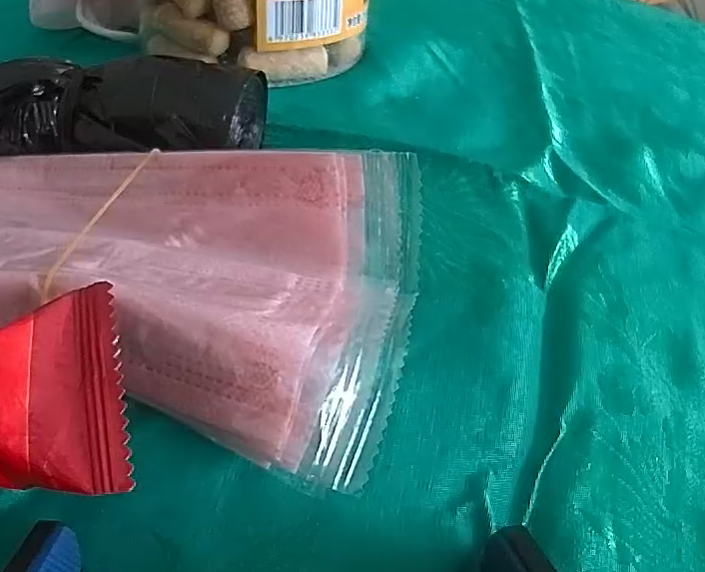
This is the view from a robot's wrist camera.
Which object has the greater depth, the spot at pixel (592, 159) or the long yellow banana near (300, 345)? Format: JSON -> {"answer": null}
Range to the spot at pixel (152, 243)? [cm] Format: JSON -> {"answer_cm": 13.6}
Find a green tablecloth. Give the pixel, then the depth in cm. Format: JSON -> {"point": [683, 327], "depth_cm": 16.4}
